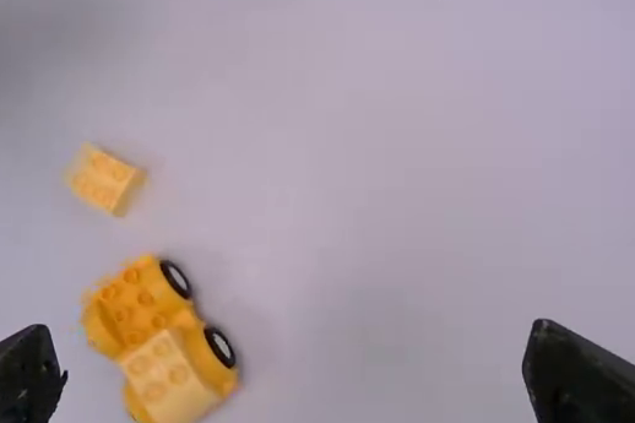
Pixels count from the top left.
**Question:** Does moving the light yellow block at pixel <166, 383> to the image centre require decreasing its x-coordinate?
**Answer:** No

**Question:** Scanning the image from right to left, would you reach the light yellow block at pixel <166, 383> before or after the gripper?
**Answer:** After

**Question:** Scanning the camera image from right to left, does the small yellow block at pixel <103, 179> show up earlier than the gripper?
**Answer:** No

